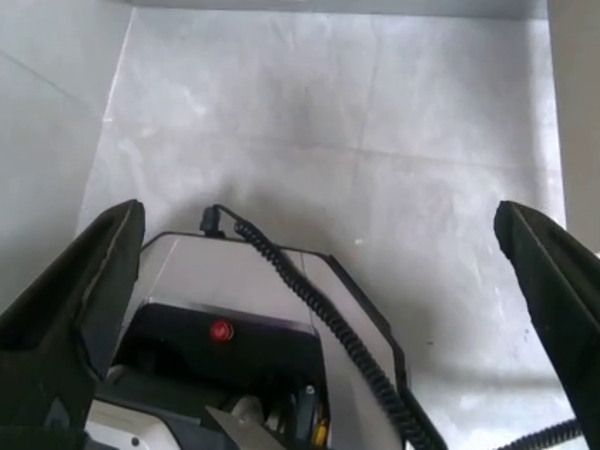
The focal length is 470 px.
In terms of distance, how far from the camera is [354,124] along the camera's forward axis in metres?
0.88

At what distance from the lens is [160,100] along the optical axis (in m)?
0.99

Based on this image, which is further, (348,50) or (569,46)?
(348,50)

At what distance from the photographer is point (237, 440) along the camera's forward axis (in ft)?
1.19

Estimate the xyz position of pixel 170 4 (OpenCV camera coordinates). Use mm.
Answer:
(-284, -480, 1006)

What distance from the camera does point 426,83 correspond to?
0.86m

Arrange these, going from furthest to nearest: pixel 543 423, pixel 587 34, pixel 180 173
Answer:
pixel 180 173 > pixel 543 423 > pixel 587 34

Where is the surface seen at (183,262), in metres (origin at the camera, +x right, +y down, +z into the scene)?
(-0.159, 0.051, 0.630)

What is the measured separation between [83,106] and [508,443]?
0.99 m

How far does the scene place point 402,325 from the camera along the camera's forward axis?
796 millimetres

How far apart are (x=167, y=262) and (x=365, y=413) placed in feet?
1.05

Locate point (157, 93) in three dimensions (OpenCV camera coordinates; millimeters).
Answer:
(-307, -284, 994)

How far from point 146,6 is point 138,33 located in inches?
2.53

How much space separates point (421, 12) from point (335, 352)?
2.108 ft

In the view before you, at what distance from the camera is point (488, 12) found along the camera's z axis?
81.8 centimetres

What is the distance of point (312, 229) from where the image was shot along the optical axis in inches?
33.99

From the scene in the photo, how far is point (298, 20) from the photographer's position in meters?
0.94

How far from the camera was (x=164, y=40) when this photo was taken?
1009mm

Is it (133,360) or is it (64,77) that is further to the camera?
(64,77)

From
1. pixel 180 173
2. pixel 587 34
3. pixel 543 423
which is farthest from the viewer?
pixel 180 173

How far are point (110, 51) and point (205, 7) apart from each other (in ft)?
0.74

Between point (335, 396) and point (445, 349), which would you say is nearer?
point (335, 396)

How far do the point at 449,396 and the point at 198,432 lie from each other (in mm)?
513
